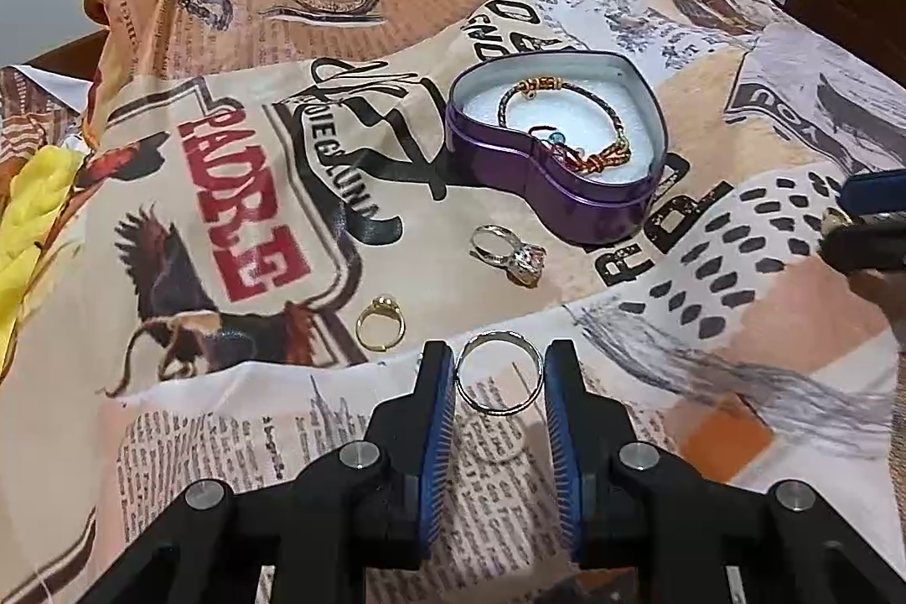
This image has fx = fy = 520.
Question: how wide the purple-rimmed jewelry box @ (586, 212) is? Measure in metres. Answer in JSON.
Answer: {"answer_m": 0.097}

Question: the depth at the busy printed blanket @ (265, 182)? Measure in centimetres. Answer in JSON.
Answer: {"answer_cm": 21.2}

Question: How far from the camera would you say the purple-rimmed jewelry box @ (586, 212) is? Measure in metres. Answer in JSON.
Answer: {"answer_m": 0.205}

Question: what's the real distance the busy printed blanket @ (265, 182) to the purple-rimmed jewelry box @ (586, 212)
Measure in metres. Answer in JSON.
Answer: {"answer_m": 0.140}

